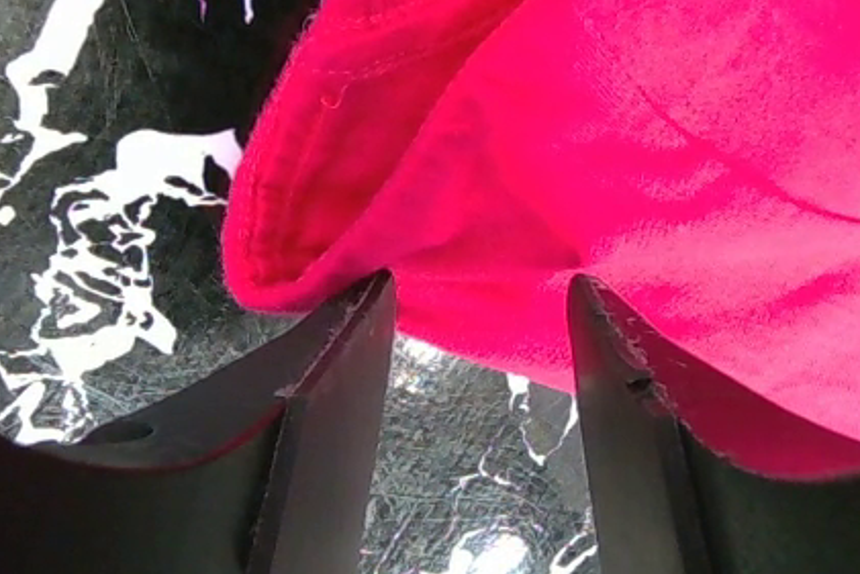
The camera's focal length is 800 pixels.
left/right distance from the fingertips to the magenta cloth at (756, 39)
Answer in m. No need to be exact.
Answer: right by 0.06 metres
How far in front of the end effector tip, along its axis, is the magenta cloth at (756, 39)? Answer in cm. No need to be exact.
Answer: roughly 4 centimetres
